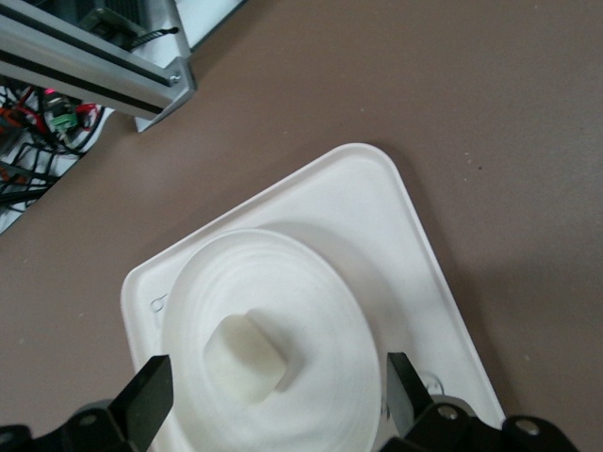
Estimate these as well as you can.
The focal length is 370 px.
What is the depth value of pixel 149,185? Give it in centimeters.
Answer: 37.2
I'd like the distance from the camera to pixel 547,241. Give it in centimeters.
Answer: 20.4
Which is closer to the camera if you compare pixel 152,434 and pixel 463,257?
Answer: pixel 152,434
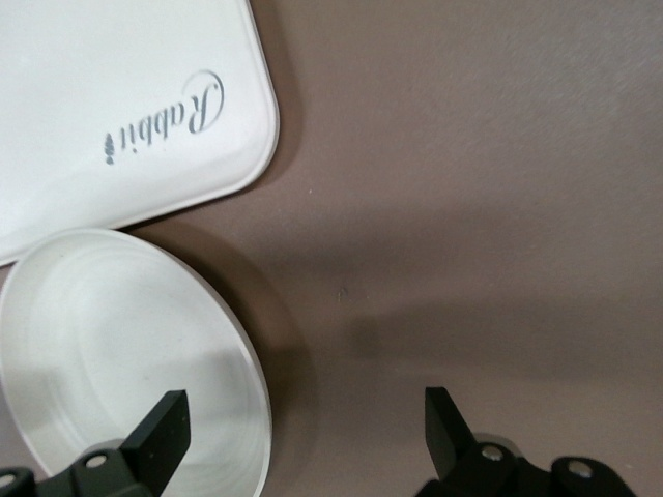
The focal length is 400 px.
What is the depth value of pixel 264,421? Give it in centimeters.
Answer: 20.5
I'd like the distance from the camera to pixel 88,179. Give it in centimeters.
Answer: 22.7
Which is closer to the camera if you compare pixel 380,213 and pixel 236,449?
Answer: pixel 380,213
